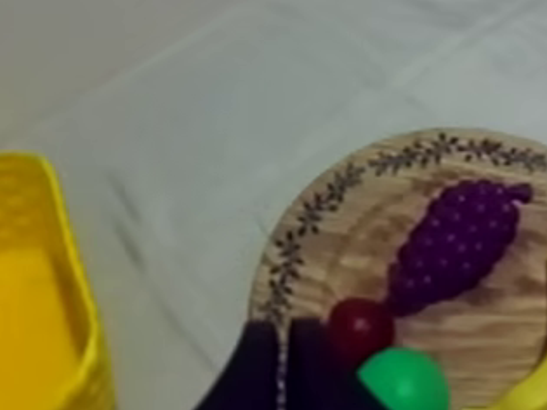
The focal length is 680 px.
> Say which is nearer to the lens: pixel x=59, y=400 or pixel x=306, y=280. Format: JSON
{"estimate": "pixel x=59, y=400"}
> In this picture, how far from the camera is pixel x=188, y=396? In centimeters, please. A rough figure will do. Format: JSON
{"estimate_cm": 48}
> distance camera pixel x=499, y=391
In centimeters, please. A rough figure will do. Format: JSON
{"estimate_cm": 45}
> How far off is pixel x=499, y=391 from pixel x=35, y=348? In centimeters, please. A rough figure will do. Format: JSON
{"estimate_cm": 36}
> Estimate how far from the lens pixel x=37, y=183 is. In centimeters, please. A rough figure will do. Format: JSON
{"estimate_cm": 50}
